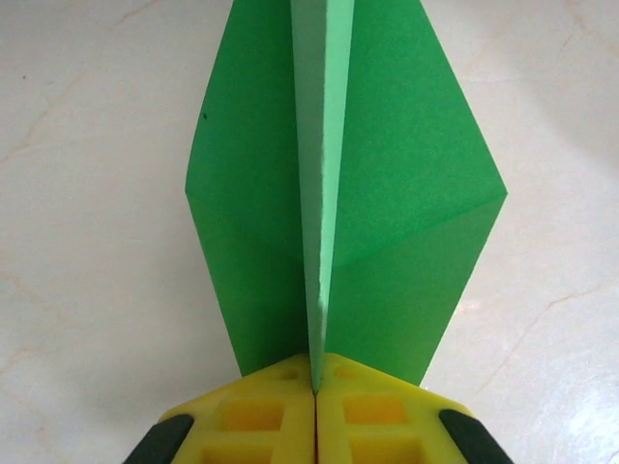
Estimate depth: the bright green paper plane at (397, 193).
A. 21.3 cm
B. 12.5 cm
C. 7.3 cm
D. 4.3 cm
C
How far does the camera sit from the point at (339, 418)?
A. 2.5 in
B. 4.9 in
A
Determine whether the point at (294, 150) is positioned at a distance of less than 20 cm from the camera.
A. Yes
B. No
A
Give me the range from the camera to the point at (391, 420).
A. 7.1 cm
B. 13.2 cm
A
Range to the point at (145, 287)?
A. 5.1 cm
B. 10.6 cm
B
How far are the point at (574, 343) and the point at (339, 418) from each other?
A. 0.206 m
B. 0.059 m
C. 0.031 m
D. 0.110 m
D
